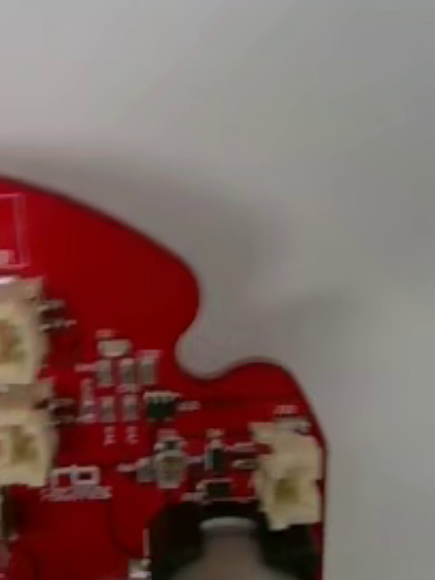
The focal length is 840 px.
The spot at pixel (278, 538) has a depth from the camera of 4 in.
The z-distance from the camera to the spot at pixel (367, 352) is 5 in.
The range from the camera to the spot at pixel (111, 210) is 4 in.
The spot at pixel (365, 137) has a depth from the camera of 4 in.
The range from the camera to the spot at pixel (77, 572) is 4 in.
